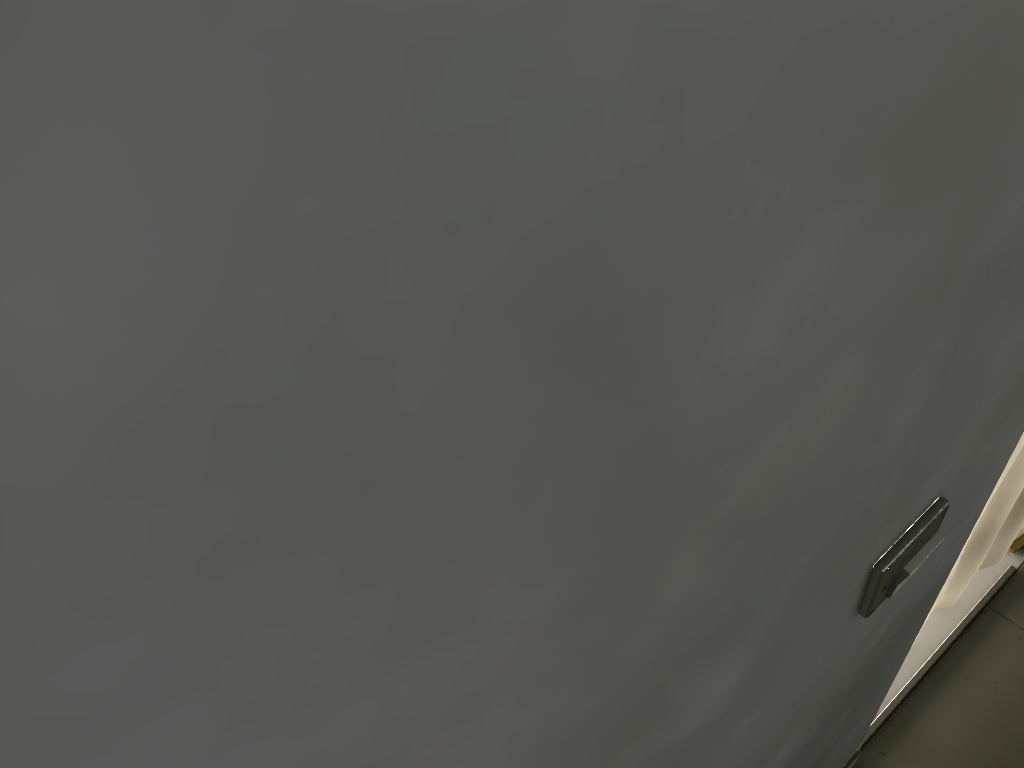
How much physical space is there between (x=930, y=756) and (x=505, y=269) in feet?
5.954

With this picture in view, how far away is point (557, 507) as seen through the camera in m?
0.183

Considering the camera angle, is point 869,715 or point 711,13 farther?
point 869,715

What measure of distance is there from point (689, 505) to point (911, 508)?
0.331m

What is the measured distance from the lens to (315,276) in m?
0.104

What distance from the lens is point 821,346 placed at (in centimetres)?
23.6

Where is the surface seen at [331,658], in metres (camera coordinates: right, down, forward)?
(-0.042, 0.064, 0.156)

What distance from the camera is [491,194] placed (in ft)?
0.383

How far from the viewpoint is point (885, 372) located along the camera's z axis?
0.293 meters

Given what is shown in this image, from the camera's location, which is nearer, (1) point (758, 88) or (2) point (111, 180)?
(2) point (111, 180)

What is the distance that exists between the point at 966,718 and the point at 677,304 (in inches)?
71.06

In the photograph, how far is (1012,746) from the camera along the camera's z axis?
1430mm

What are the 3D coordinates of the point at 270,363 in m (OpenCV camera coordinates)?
(-0.039, -0.003, 0.107)

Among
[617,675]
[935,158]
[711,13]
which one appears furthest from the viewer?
[617,675]

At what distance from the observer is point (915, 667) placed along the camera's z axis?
5.154 ft

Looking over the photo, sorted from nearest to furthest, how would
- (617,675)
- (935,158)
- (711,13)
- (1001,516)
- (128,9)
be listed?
(128,9), (711,13), (935,158), (617,675), (1001,516)

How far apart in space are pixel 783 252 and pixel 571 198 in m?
0.088

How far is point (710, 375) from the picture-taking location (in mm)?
198

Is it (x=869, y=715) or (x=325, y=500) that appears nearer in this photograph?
(x=325, y=500)

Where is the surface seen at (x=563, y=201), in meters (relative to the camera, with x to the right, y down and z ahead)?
(0.010, -0.035, 0.128)

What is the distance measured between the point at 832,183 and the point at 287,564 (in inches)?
6.71

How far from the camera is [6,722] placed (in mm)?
111
